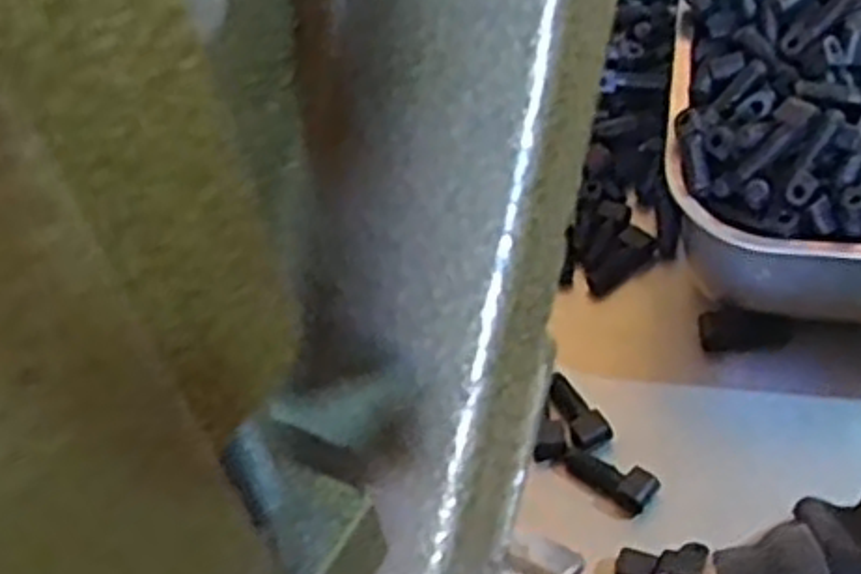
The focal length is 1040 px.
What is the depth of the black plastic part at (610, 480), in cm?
38.2
